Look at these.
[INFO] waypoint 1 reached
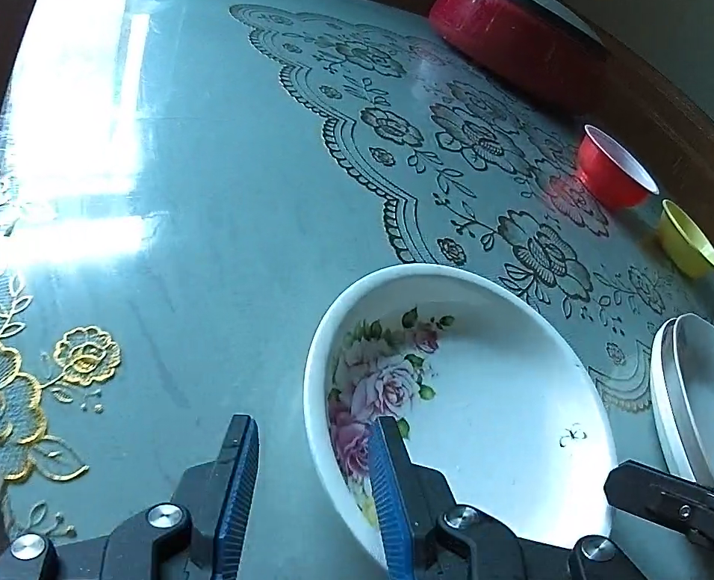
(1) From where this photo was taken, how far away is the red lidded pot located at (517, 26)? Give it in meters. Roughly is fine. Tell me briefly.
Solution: Roughly 0.57 meters from the viewpoint.
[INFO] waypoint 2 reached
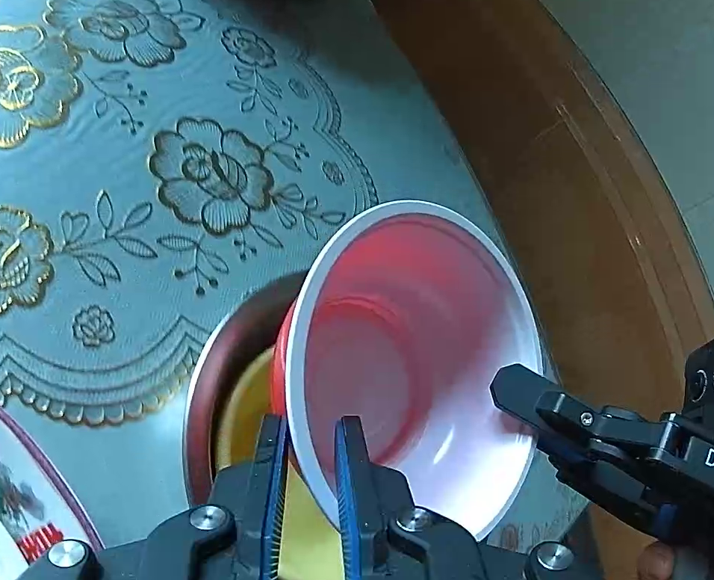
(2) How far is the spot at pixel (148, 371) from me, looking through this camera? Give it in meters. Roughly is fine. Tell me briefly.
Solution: Depth: 0.20 meters.
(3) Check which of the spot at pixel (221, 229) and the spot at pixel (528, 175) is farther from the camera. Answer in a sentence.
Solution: The spot at pixel (528, 175) is further.
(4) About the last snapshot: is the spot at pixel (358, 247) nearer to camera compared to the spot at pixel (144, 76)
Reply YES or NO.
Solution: YES.
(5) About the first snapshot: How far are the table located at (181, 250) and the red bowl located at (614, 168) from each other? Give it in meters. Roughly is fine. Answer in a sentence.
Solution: They're about 0.45 meters apart.
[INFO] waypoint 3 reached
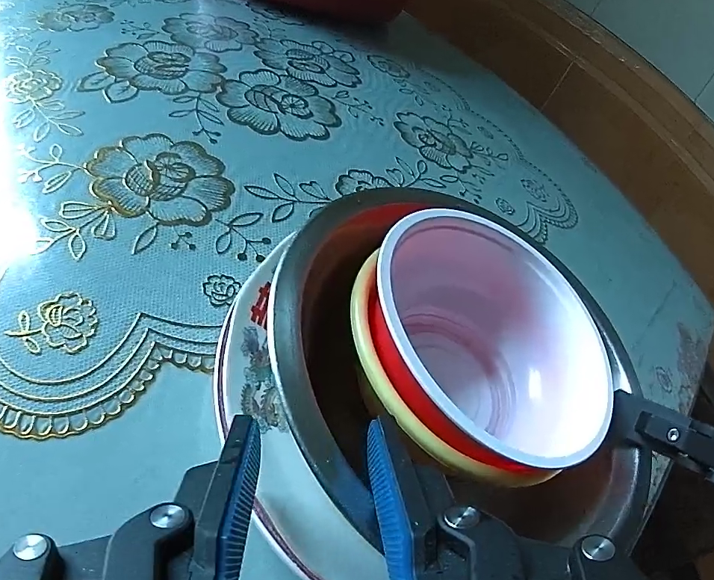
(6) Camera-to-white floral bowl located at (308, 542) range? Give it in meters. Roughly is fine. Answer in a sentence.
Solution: I'd say 0.12 meters.
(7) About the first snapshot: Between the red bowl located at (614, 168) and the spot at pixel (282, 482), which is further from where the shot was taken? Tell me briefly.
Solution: Probably the red bowl located at (614, 168).
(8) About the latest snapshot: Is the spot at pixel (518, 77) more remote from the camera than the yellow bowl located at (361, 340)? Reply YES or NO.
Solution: YES.
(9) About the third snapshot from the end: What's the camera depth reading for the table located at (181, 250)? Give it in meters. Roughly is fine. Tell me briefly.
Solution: Roughly 0.20 meters from the viewpoint.
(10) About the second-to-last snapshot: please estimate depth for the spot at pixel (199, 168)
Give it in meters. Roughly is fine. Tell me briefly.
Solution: About 0.27 meters.
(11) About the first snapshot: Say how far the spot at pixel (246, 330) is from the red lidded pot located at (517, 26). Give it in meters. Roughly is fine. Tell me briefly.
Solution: Roughly 0.63 meters.
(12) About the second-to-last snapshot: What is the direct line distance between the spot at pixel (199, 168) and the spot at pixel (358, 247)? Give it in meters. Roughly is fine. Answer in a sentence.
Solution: It's about 0.16 meters.
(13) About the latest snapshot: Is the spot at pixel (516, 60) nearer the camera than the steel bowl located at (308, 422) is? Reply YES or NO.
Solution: NO.
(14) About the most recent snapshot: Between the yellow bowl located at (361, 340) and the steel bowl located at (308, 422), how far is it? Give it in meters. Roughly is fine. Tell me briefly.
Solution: About 0.04 meters apart.
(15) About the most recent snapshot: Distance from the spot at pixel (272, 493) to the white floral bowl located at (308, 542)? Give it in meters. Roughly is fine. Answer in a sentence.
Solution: My estimate is 0.02 meters.
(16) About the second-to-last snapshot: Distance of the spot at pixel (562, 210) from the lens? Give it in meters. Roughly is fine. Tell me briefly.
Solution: About 1.07 meters from the camera.
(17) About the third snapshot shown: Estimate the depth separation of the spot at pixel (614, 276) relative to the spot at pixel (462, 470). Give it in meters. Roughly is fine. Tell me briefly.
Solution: Around 0.27 meters, I think.
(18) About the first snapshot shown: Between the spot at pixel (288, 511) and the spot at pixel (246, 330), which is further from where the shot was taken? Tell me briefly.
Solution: Looks like the spot at pixel (246, 330).
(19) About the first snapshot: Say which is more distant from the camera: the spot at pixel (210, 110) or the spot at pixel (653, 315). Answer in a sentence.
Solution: The spot at pixel (653, 315), it's more distant.
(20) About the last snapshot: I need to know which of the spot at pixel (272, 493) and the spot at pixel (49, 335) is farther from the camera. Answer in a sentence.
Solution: I'd go with the spot at pixel (49, 335).
